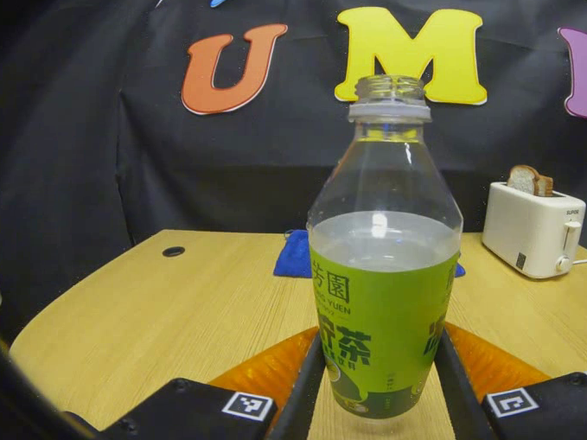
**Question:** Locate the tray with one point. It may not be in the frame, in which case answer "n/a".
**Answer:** n/a

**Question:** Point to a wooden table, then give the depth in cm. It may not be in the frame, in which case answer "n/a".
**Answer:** <186, 307>, 36.2 centimetres

